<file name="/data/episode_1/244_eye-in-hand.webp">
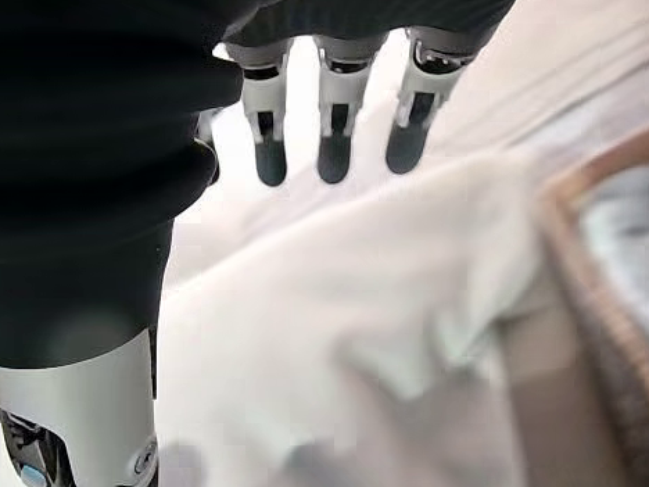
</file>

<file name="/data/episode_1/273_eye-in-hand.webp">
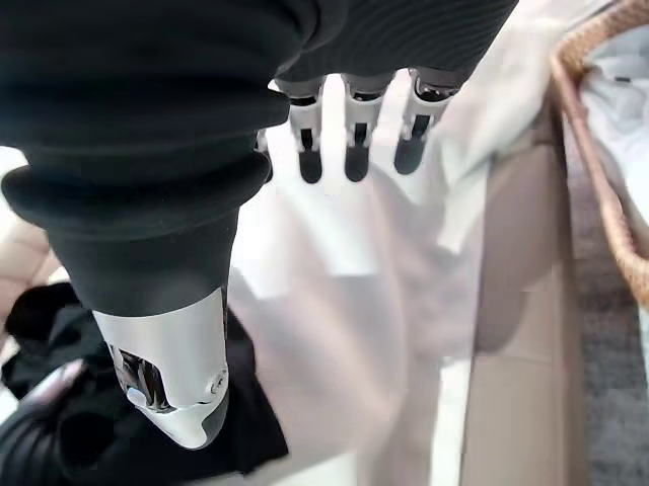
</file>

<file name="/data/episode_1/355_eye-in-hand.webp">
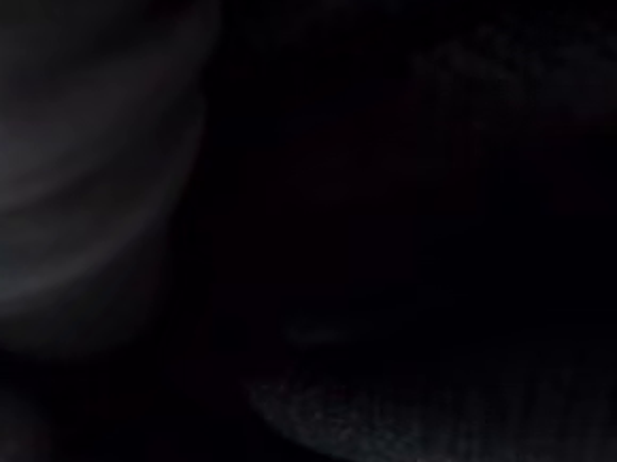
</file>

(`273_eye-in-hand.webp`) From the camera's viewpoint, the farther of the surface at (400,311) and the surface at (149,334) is the surface at (400,311).
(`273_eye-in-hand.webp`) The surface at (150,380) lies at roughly 0.084 metres from the camera.
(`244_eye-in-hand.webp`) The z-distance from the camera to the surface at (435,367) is 0.345 metres.
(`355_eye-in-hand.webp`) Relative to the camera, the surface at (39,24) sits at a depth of 0.060 metres.
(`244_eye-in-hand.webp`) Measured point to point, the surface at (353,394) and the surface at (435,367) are 0.084 metres apart.
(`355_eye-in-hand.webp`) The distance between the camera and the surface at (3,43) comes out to 0.059 metres.
